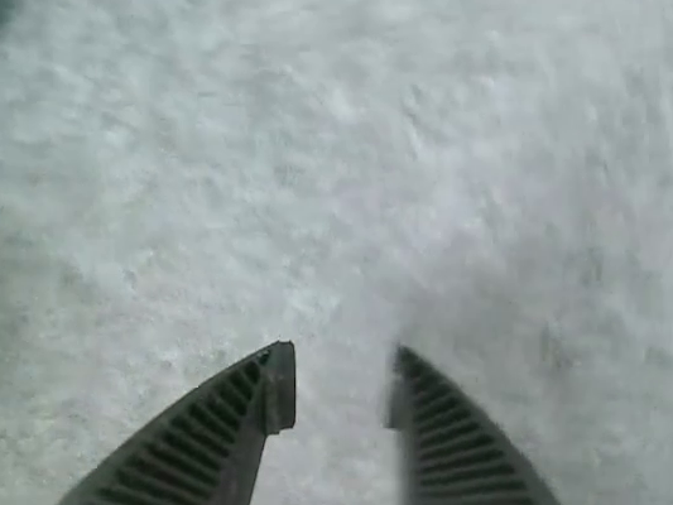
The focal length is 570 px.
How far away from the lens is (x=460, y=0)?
0.720 ft

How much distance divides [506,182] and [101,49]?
0.522 ft

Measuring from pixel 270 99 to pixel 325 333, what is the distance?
9.2 centimetres

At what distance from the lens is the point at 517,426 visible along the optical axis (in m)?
0.243

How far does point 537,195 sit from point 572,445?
0.111 m

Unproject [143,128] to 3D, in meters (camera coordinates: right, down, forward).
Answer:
(-0.070, -0.045, 0.206)

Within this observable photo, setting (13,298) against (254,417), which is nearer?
(254,417)

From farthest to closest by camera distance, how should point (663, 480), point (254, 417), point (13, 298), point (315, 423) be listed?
point (663, 480) → point (315, 423) → point (13, 298) → point (254, 417)

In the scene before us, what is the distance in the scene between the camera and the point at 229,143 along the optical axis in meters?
0.211

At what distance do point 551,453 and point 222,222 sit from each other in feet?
0.563

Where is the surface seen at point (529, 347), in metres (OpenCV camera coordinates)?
(0.081, 0.040, 0.240)

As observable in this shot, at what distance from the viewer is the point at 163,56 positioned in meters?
0.204

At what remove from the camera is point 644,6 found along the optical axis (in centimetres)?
23.2

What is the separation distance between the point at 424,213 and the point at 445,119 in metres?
0.037

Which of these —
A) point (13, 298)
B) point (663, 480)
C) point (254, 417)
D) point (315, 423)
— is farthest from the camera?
point (663, 480)

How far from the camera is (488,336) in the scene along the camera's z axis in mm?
236

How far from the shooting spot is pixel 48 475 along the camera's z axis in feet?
0.706

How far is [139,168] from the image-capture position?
0.680 feet

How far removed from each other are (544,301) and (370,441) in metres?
0.093

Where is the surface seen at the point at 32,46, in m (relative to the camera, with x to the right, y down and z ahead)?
(-0.105, -0.071, 0.197)

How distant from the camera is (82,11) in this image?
7.83 inches

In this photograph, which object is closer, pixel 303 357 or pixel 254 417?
pixel 254 417
